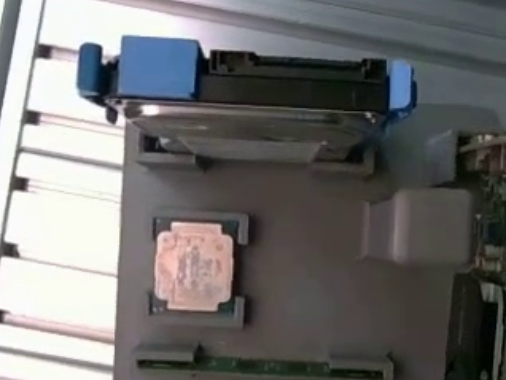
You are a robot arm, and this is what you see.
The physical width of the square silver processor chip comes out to forty-three millimetres.
